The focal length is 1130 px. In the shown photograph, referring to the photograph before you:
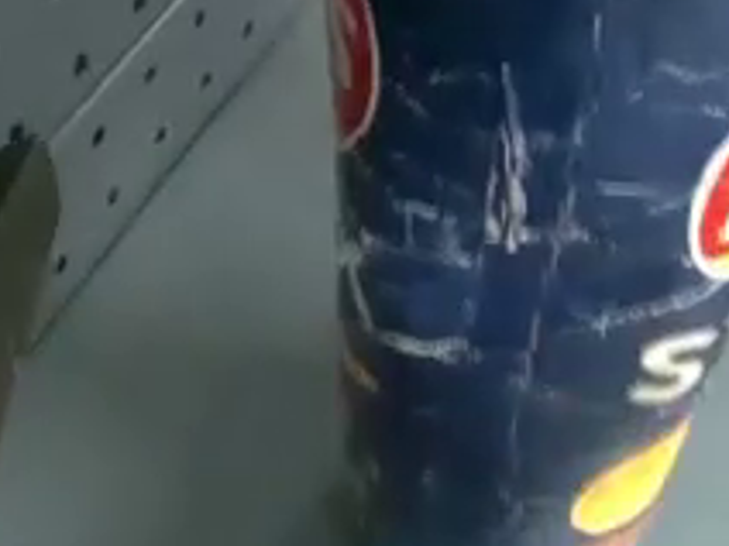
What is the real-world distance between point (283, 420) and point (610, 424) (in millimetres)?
128

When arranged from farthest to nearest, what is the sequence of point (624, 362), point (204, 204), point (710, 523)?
point (204, 204)
point (710, 523)
point (624, 362)

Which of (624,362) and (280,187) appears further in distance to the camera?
(280,187)

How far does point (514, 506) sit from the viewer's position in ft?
0.60

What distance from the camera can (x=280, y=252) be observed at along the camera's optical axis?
1.010 feet

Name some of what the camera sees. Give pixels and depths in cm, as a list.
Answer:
- can [589,214]: 12.5 cm

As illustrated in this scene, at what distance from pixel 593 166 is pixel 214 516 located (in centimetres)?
17.0

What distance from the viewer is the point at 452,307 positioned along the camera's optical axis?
146 millimetres

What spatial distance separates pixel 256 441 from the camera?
0.27 metres

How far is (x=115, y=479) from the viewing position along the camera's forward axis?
0.885 feet

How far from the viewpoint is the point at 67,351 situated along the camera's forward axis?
289 mm

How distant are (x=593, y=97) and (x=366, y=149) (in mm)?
33

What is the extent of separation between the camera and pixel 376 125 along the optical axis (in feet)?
0.43

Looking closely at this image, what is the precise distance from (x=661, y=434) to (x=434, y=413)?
35 millimetres

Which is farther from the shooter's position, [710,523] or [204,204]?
[204,204]

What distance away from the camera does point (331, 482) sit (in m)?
0.27

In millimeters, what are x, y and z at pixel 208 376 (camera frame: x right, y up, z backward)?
(-39, -26, -285)

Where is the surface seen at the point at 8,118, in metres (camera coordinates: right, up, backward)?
(-0.078, 0.034, -0.249)
